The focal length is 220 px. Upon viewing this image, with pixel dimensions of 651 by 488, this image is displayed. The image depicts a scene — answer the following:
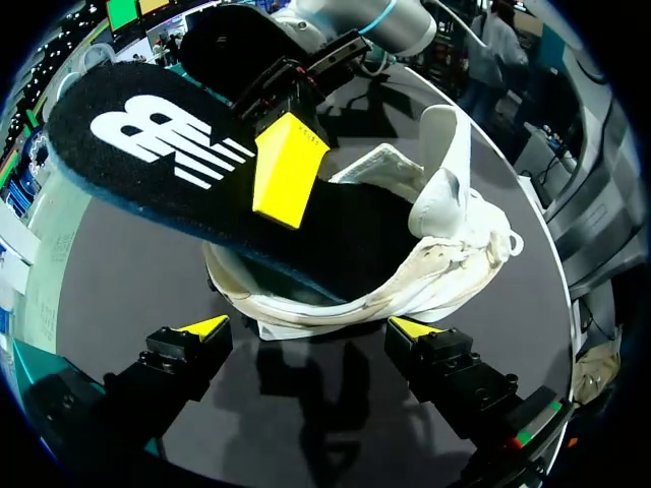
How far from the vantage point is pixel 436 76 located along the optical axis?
6.524 ft

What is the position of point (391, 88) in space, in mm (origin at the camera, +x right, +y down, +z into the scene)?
(194, -415, 445)

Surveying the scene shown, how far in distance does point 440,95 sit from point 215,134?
2.340ft

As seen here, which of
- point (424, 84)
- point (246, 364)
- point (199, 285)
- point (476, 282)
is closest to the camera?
point (476, 282)

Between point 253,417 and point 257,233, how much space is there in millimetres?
179

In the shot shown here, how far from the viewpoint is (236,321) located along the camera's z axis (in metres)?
0.185

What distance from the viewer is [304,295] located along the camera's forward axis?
117 millimetres

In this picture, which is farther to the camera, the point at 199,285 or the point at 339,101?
the point at 339,101

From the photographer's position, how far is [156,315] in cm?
18.4

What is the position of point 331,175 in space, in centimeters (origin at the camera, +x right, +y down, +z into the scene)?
(1.6, -8.8, 27.0)

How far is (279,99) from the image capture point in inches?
3.83

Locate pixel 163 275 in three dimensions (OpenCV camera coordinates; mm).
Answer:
(-186, 38, 208)

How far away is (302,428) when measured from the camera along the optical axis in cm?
13.6

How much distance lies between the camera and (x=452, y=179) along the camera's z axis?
7.3 cm

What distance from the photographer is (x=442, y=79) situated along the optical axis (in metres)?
1.893

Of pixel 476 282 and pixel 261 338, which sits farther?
pixel 261 338

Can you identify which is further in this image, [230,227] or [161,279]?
[161,279]

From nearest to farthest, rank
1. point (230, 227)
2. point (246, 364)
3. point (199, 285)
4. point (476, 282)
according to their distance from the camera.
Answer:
point (230, 227), point (476, 282), point (246, 364), point (199, 285)

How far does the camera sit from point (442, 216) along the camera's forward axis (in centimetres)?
8.3

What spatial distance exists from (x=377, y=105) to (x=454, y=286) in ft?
1.350

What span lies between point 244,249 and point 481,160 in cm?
44.2

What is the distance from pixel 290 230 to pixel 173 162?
4.9 centimetres

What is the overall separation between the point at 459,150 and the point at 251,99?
123 mm
